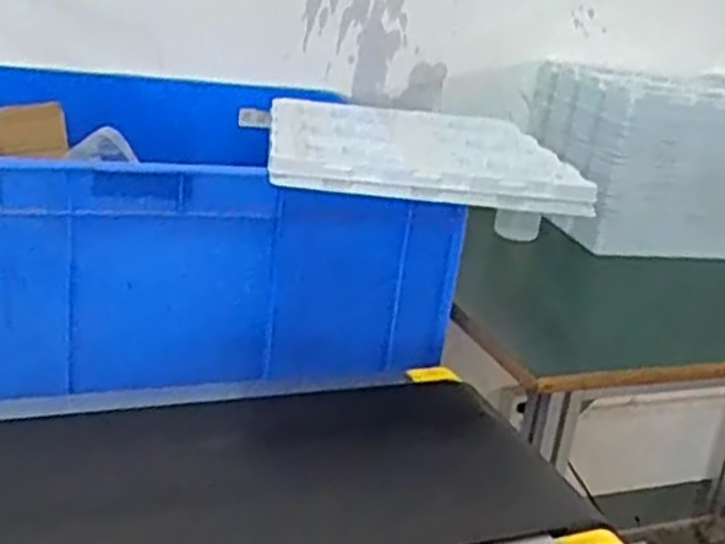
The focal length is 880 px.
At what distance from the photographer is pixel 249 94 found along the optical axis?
46.94 inches

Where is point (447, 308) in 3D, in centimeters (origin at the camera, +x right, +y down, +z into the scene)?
(8.8, 3.8, 90.1)

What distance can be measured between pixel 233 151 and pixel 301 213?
433 millimetres

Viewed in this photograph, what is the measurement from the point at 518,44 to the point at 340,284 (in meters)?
0.715

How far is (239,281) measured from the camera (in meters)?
0.810

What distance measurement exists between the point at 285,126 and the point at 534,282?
518 millimetres

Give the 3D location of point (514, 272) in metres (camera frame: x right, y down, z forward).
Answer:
(0.214, 0.001, 1.228)

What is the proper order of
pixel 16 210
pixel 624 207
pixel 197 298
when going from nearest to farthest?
pixel 16 210 → pixel 197 298 → pixel 624 207

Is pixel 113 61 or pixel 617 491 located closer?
pixel 113 61

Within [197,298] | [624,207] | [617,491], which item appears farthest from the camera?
[617,491]

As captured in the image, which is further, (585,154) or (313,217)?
(585,154)

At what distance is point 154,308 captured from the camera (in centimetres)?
79.5

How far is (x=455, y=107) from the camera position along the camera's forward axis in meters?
1.332

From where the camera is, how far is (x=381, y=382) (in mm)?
726

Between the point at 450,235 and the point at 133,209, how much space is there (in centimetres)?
30.3

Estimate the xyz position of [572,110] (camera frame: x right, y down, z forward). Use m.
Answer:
(0.301, -0.232, 1.251)

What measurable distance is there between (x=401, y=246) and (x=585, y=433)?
103.1 cm

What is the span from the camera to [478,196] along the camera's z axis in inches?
28.91

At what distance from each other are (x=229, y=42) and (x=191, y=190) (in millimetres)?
532

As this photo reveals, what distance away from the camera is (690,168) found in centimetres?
115.2

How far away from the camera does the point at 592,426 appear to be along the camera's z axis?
5.633ft

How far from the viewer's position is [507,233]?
4.020 ft

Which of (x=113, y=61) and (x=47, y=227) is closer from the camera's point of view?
(x=47, y=227)
